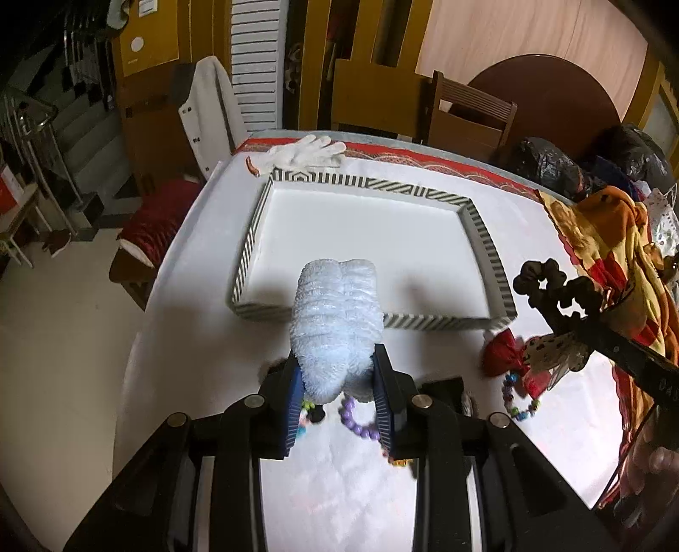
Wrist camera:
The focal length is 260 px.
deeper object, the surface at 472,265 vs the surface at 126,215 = the surface at 126,215
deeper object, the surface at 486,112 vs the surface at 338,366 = the surface at 486,112
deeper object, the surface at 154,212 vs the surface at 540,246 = the surface at 154,212
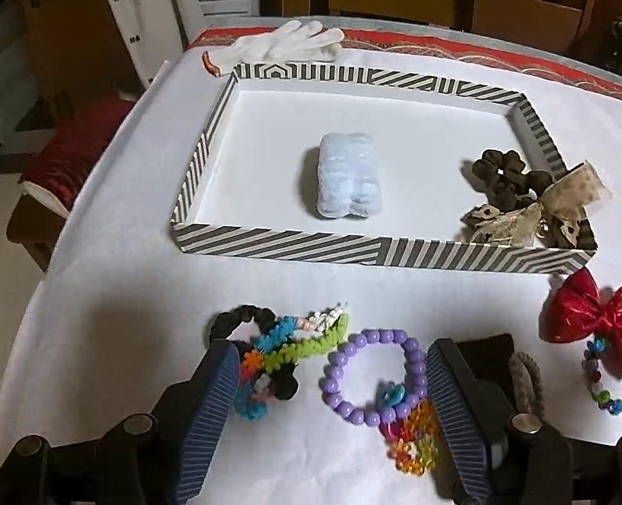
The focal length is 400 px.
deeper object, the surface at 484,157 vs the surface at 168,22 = the surface at 168,22
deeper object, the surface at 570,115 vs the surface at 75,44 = the surface at 75,44
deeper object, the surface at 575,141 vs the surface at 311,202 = the surface at 575,141
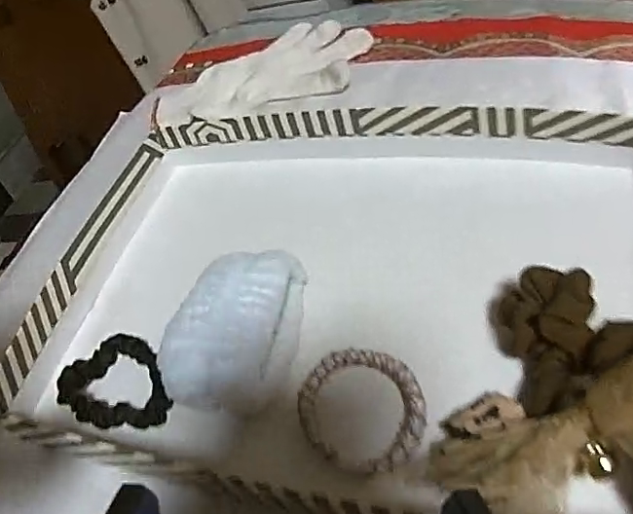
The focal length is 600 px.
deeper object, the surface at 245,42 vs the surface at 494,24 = the surface at 245,42
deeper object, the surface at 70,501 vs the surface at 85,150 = the surface at 85,150
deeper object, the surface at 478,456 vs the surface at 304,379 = the surface at 304,379
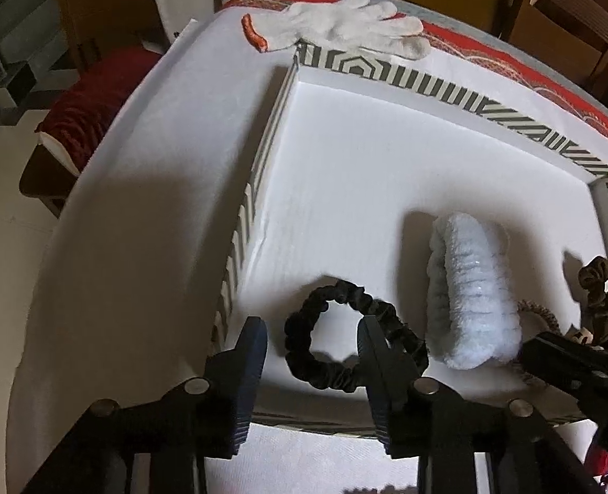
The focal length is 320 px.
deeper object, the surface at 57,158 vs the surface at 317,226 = the surface at 57,158
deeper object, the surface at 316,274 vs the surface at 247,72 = the surface at 247,72
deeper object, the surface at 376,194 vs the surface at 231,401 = the surface at 376,194
